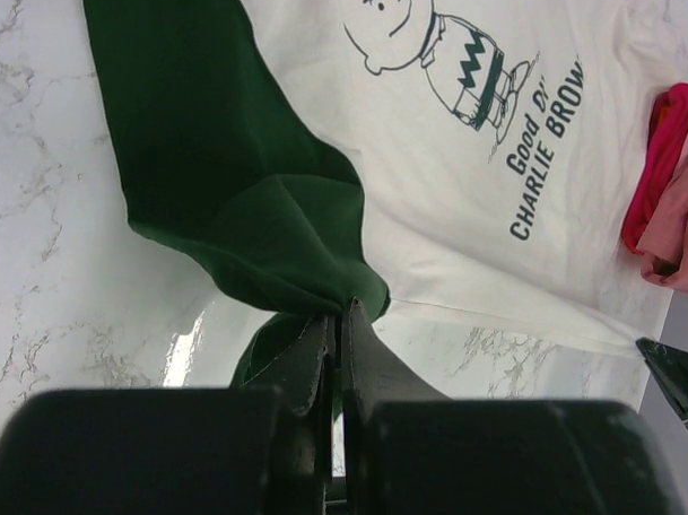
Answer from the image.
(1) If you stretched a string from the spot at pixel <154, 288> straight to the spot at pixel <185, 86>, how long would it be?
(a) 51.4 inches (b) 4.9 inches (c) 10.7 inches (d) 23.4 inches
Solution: b
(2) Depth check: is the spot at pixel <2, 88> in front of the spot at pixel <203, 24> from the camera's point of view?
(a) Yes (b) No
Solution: a
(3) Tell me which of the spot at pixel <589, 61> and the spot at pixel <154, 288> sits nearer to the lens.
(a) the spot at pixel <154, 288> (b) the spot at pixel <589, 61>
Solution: a
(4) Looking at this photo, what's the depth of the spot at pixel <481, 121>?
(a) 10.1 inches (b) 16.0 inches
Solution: b
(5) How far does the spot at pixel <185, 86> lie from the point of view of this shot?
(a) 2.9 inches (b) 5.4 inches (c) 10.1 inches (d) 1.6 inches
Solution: c
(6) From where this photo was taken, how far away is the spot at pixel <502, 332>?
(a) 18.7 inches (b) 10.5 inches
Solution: a
